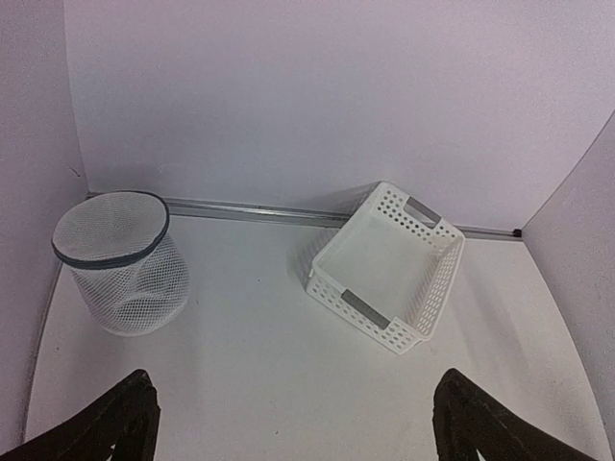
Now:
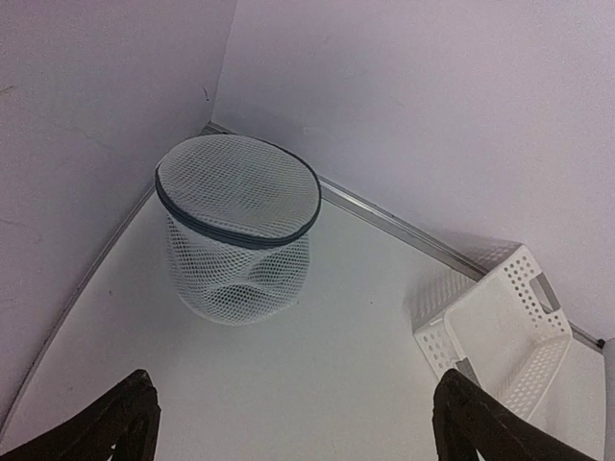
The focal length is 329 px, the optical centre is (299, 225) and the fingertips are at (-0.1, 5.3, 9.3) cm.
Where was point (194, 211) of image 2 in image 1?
[82, 256]
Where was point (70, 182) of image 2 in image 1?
out of view
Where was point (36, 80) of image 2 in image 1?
out of view
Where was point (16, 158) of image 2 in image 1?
out of view
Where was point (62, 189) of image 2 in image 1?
out of view
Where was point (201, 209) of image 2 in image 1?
[86, 254]
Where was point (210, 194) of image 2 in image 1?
[91, 242]
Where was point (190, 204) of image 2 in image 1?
[79, 253]
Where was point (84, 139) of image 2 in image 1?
out of view
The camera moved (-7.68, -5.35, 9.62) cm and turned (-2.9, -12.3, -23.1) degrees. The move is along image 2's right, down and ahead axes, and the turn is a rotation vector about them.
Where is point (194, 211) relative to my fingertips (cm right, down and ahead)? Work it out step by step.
In image 1: (82, 256)
Lens distortion: too large to triangulate
Depth by eye ≈ 25.0 cm
Right of the camera ≈ -8.2 cm
Down from the camera ≈ -1.1 cm
Offset = (right, down, depth) - fingertips = (-8.2, -1.1, 25.0) - (-0.1, 5.3, 9.3) = (-8.1, -6.4, 15.7) cm
Would closing now pinch that exact spot? no
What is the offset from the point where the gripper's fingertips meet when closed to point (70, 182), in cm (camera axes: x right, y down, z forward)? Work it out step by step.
In image 1: out of view, so can't triangulate
Depth by eye ≈ 24.2 cm
Right of the camera ≈ -20.4 cm
Down from the camera ≈ -3.8 cm
Offset = (right, down, depth) - fingertips = (-20.4, -3.8, 24.2) - (-0.1, 5.3, 9.3) = (-20.3, -9.1, 14.9) cm
Would closing now pinch that exact spot? no
